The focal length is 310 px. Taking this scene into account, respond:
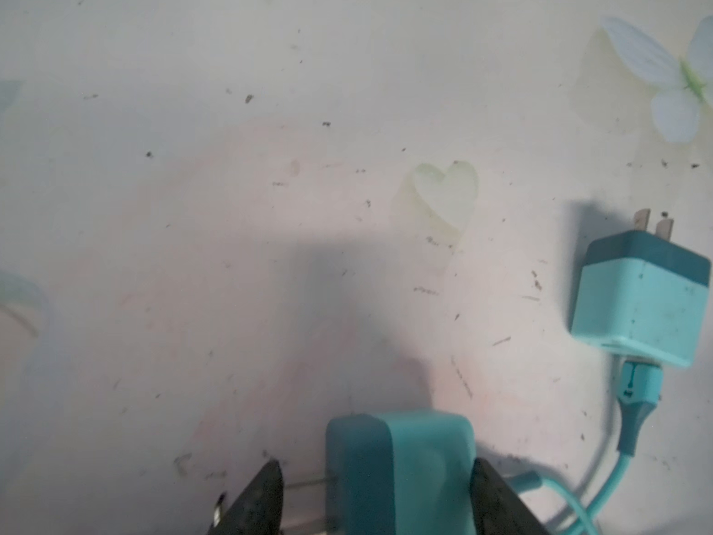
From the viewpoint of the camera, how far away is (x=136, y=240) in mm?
123

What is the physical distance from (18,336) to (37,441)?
0.034 meters

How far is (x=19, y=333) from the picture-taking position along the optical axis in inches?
4.34

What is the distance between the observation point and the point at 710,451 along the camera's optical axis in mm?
131

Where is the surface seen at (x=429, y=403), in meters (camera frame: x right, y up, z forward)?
(0.030, -0.053, 0.120)

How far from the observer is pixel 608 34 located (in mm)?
190

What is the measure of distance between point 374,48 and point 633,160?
15.3cm

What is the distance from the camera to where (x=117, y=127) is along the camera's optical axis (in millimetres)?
134

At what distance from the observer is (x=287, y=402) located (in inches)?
4.50

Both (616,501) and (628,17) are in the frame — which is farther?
(628,17)

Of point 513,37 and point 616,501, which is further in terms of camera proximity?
point 513,37

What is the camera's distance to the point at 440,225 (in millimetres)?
142

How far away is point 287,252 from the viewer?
0.425 ft

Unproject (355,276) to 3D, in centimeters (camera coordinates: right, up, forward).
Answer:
(0.0, -0.4, 13.0)

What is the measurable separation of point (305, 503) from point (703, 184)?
261 millimetres

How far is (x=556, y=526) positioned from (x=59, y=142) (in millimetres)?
244
